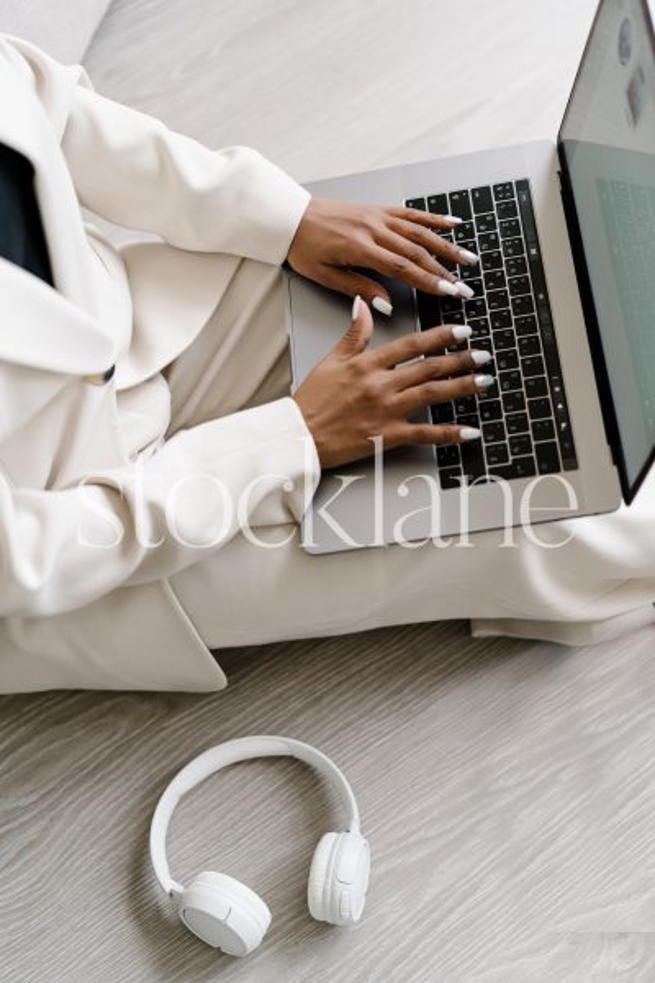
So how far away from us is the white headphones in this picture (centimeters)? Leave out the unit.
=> 135
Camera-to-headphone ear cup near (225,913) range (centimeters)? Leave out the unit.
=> 134
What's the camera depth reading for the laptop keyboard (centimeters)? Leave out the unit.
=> 132
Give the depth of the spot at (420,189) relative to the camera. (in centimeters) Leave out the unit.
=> 141
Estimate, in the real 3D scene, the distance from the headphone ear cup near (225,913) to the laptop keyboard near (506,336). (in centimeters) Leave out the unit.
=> 53
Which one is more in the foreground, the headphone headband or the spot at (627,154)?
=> spot at (627,154)
